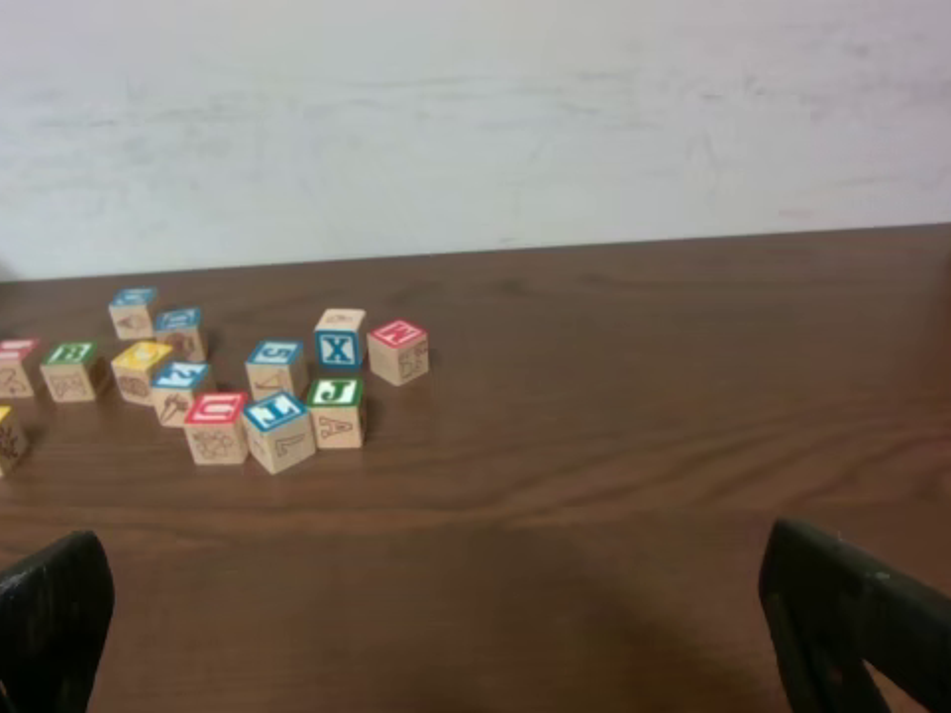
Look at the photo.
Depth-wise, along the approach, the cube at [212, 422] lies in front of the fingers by 23.8 cm.
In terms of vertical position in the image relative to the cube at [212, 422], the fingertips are further down.
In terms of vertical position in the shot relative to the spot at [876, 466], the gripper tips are further down.
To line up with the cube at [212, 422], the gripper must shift left.
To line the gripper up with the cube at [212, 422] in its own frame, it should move 12.0 cm left and 11.3 cm down.
